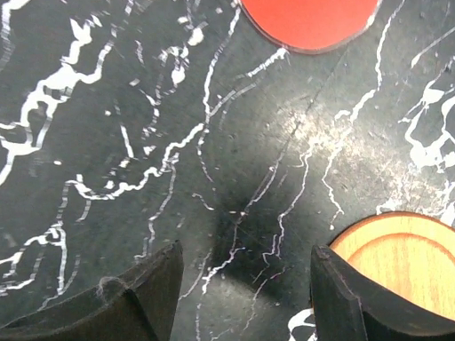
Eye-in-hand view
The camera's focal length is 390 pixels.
If we cropped this photo down to only its left half, would the light wooden coaster @ (403, 248) still be in it? Return JSON.
Answer:
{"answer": "no"}
To centre the light wooden coaster @ (403, 248) by extending the frame, which side should I extend, right or left? Return JSON.
Answer:
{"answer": "right"}
